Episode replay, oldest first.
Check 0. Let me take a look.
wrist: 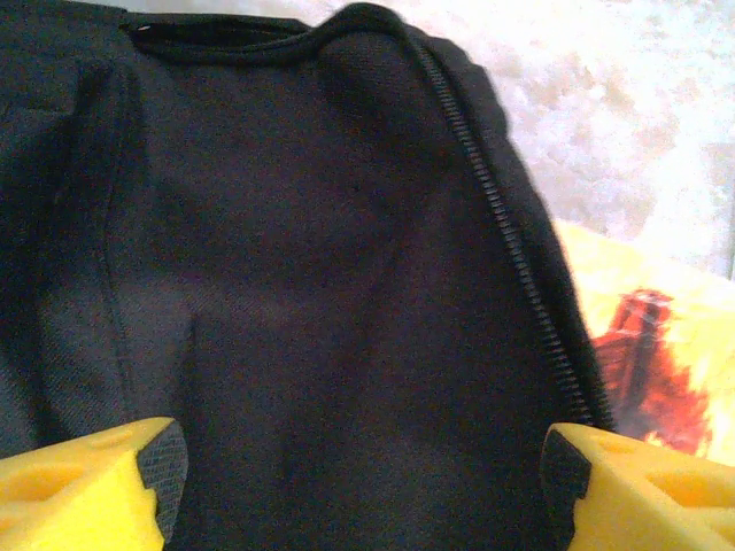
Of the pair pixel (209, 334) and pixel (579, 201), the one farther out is pixel (579, 201).
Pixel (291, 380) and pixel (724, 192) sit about 0.460 m from each other.
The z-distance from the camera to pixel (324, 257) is 0.239 m.
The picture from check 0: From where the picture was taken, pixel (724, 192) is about 0.433 m away.
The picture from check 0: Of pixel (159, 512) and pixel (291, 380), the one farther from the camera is pixel (291, 380).
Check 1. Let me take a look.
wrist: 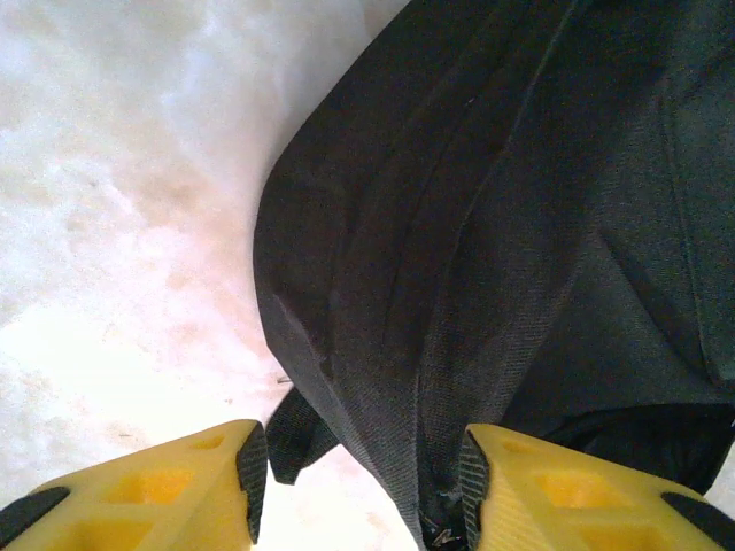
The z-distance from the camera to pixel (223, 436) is 0.082 m.
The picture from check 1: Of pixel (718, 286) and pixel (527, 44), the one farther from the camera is pixel (718, 286).
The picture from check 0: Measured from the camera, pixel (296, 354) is 0.227 m away.
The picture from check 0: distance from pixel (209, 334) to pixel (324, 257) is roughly 0.070 m
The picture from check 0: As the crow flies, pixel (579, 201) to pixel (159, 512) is 0.401 m.
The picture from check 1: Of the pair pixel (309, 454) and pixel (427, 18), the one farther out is pixel (309, 454).
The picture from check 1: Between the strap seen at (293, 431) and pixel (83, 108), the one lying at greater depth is the strap seen at (293, 431).
